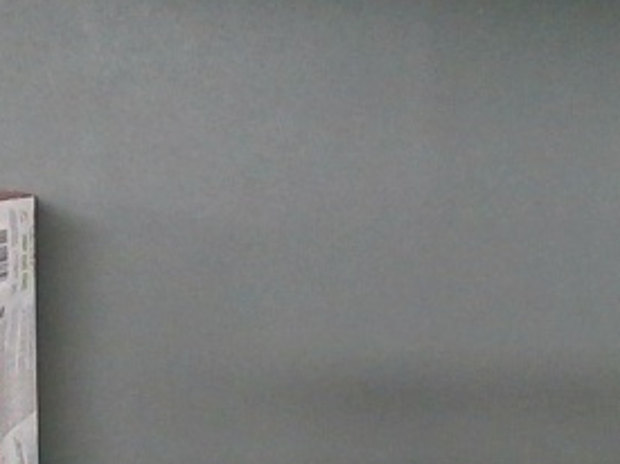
1. What is the depth value of the surface at <46, 39>?
1. 94.2in
2. 20.4in
3. 43.9in
4. 202.2in
2. 20.4in
2. What is the Euclidean distance between the surface at <129, 370> and the surface at <46, 39>?
1. 5.4in
2. 8.0in
2. 8.0in
3. Estimate the true distance between the surface at <452, 64> and the surface at <158, 88>.
1. 13.6in
2. 6.8in
2. 6.8in
